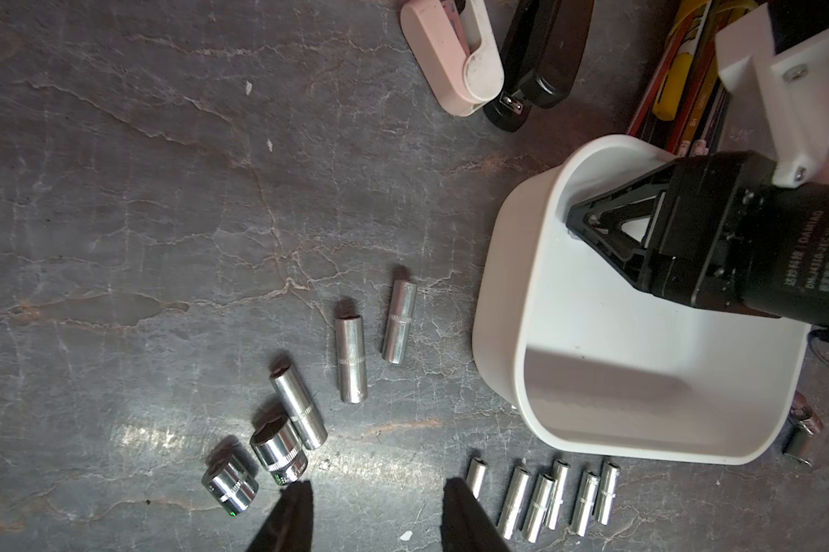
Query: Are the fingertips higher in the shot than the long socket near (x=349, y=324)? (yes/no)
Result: No.
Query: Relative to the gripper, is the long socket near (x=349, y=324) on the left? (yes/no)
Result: Yes.
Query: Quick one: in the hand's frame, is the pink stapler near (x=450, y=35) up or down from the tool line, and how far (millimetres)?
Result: up by 117
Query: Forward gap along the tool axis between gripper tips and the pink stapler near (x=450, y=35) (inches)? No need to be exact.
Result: 7
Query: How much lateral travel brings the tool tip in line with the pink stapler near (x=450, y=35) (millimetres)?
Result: right by 42
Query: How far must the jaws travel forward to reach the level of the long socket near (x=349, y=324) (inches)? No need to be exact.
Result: 5
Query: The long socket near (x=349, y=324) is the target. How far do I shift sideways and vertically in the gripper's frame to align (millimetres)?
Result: left by 16, down by 24
